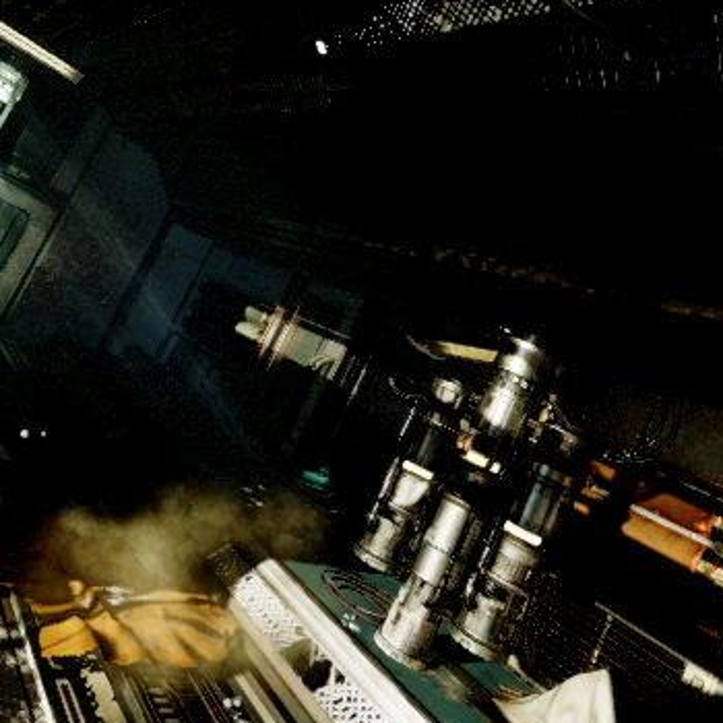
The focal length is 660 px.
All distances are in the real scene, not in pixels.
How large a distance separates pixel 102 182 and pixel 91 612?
9.00 m

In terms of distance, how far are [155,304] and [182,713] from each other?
9623mm

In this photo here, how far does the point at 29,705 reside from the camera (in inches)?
136

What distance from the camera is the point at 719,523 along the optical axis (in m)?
5.19

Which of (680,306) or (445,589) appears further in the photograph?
(445,589)

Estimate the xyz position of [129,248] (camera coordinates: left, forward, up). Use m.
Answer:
(4.28, 11.97, 2.14)

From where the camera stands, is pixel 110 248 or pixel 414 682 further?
pixel 110 248

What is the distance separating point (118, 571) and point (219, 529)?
1.21m

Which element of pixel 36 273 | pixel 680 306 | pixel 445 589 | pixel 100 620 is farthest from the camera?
pixel 36 273

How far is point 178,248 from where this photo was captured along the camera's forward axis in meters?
12.5

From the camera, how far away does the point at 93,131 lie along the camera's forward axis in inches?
434

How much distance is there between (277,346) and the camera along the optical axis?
10.0 metres

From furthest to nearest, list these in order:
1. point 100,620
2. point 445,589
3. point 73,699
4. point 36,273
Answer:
point 36,273, point 445,589, point 100,620, point 73,699

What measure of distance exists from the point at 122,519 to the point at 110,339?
6.76 metres

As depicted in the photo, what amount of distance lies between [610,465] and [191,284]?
9.21 metres

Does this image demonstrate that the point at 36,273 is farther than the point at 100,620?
Yes

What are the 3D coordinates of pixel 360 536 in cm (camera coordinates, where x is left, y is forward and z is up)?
(2, 790, -192)

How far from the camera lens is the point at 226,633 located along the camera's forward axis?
15.9 feet

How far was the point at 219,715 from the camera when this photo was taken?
4067 millimetres

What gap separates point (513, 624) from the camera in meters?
4.50

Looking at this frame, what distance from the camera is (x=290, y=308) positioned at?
1012 centimetres

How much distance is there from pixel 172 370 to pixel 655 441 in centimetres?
906

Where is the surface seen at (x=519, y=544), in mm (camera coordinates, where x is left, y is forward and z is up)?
(-1027, 4516, -1150)
